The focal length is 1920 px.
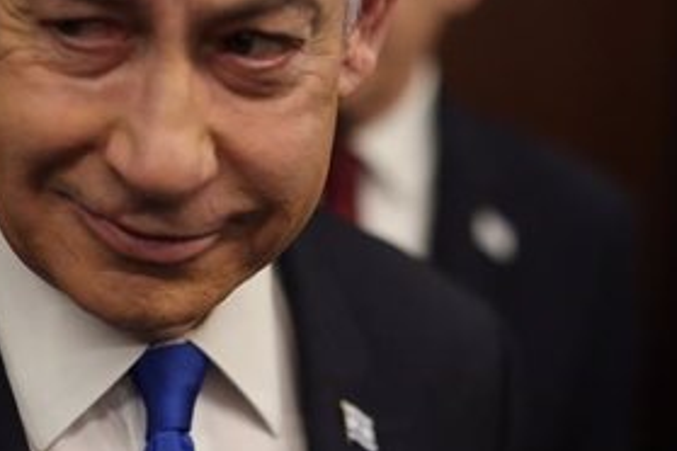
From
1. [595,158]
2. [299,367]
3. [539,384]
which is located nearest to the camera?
[299,367]

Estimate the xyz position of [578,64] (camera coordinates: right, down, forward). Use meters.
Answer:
(0.41, -0.27, 3.26)

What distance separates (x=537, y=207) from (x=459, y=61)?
0.84m

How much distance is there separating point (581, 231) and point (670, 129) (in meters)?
1.05

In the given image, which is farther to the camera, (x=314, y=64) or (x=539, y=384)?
(x=539, y=384)

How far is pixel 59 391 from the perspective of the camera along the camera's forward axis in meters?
1.32

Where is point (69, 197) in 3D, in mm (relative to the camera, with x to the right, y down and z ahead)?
(-170, -18, 1211)

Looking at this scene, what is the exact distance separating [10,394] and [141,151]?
24 cm

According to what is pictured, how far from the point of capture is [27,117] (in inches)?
46.7

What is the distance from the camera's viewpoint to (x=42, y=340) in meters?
1.33

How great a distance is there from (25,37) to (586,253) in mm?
1297

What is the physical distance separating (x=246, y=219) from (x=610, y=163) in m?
2.16

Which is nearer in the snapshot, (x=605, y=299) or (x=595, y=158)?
(x=605, y=299)

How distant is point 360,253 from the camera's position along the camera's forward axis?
164 centimetres

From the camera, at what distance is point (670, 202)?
338cm

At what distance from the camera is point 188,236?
4.02 feet

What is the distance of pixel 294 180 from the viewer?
1.25 metres

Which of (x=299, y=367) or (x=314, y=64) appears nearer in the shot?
(x=314, y=64)

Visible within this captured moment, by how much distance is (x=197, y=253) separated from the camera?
1.24 metres

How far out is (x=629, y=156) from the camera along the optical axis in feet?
11.0

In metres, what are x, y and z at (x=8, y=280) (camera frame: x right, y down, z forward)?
(-0.23, 0.04, 1.34)

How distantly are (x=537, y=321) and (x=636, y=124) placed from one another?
3.65ft

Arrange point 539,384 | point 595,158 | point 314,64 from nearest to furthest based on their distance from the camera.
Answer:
point 314,64 → point 539,384 → point 595,158
